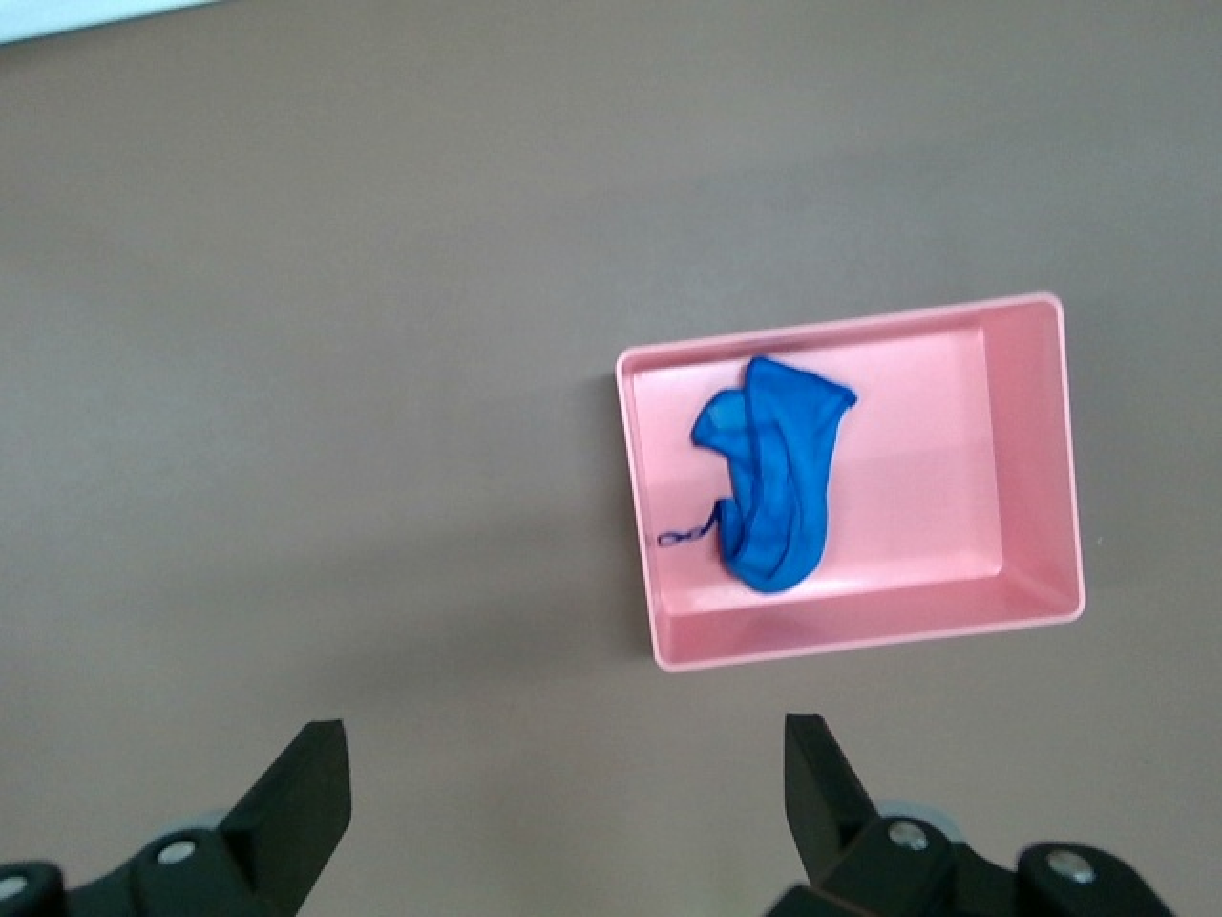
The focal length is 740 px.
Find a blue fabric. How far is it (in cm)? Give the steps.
Location: (774, 425)
Endpoints: (739, 577), (785, 366)
Size in the image = √((785 - 739)² + (577 - 366)²) = 216 px
Real size ≈ 17.7 cm
Depth = focal length × real size / size in the image = 740 × 17.7 / 216 = 60.6 cm
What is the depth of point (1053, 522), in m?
0.562
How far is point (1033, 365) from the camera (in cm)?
55.5
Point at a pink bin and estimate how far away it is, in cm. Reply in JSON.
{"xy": [951, 505], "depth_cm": 63.2}
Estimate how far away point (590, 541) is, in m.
0.647
